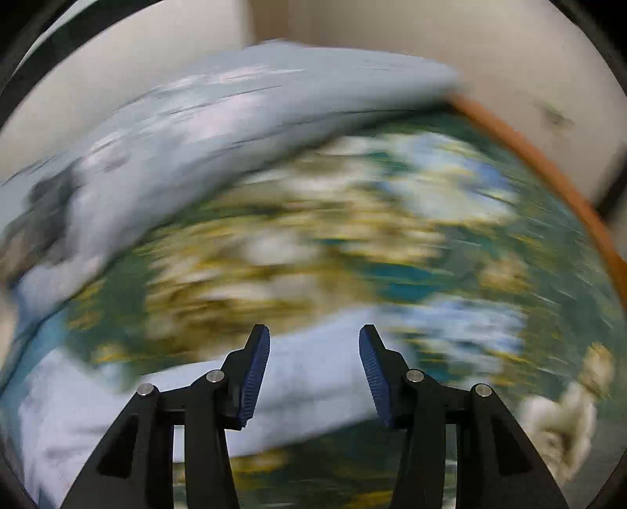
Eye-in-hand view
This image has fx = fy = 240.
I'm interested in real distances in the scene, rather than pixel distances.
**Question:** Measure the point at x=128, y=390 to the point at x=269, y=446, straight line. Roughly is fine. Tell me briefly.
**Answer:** Roughly 0.16 metres in a straight line.

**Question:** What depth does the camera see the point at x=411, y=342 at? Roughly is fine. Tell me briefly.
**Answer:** That's 0.17 metres.

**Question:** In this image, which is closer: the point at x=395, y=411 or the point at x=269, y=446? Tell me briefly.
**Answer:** The point at x=395, y=411.

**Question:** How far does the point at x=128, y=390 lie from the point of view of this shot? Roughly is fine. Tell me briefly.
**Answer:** I'd say 0.17 metres.

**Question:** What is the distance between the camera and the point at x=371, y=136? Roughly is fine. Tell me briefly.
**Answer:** Depth: 0.30 metres.

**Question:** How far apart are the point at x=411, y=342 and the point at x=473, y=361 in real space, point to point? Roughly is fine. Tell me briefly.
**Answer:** approx 0.06 metres

